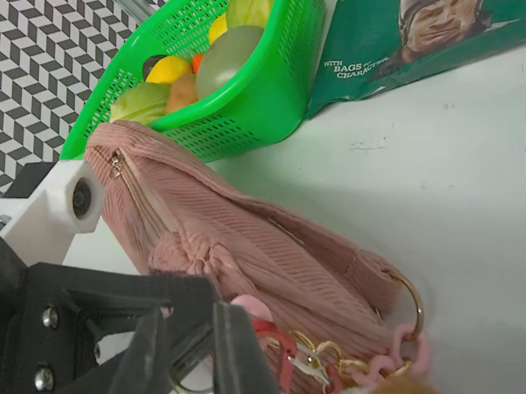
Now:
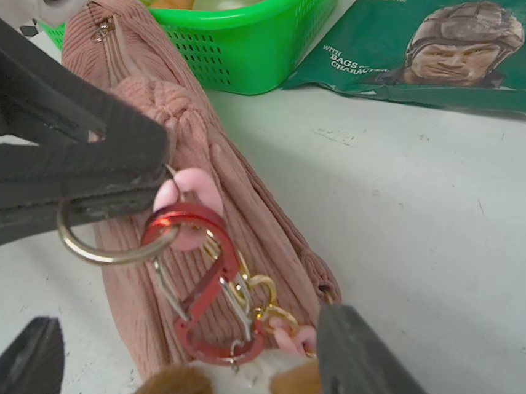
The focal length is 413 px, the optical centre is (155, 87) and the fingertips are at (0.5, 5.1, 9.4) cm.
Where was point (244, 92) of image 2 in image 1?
[275, 141]
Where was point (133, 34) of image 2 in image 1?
[142, 159]
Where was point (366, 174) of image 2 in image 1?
[409, 171]
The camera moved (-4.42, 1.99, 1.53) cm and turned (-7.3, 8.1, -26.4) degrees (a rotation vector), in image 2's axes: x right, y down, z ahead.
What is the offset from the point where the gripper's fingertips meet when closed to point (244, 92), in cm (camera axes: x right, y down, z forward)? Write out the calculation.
In image 1: (275, 141)
Lens distortion: small
Without the rotation = (275, 141) rotated by (7.3, -8.1, 26.4) degrees = (191, 122)
Disparity in x = 191 − 244 = -53 px
Pixels from centre = 191 − 155 = 36 px
Depth = (focal length × move right − pixels from centre × move ahead) ÷ disparity = (413 × (-4.42) − 36 × 1.53) ÷ (-53) = (-1825.46 − 55.08) ÷ (-53) = -1880.54 ÷ (-53) = 35.5 cm
Right of the camera = (x − centre x) × depth ÷ focal length = (244 − 155) × 35.5 ÷ 413 = 7.7 cm
Down from the camera = (y − centre y) × depth ÷ focal length = (92 − 87) × 35.5 ÷ 413 = 0.4 cm
From the fingertips = (right, down, depth) − fingertips = (7.7, 0.4, 35.5) − (0.5, 5.1, 9.4) = (7.2, -4.7, 26.1) cm
If I closed now, would that point be between the fingertips? no
